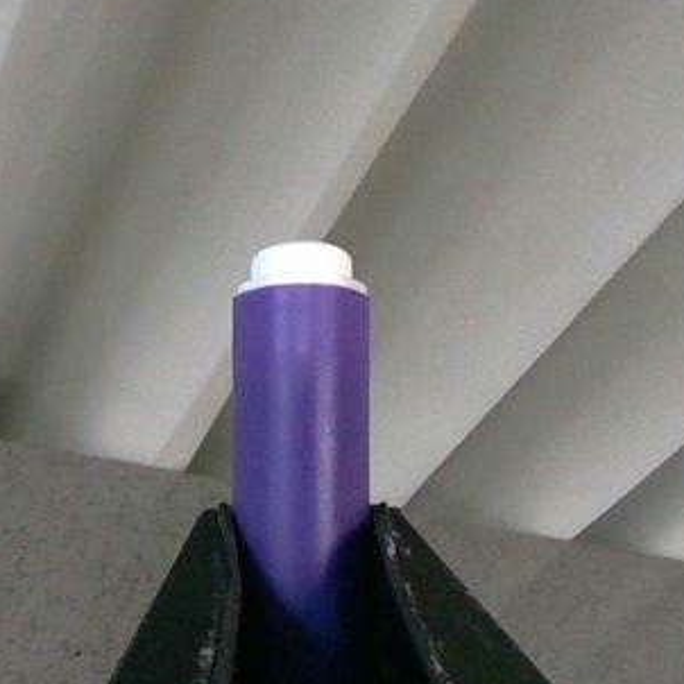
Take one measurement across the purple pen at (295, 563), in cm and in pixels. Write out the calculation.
Physical size: about 1.2 cm
Edges: (245, 563), (365, 563)
Size in the image = 365 - 245 = 120 px
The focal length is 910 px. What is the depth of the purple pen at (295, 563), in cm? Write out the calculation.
Distance = focal length * physical size / size in the image = 910 * 1.2 / 120 = 9.1 cm
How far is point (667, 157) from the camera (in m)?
0.355
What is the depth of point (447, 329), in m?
0.422
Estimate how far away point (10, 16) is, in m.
0.267
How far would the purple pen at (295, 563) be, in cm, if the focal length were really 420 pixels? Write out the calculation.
Distance = focal length * physical size / size in the image = 420 * 1.2 / 120 = 4.2 cm
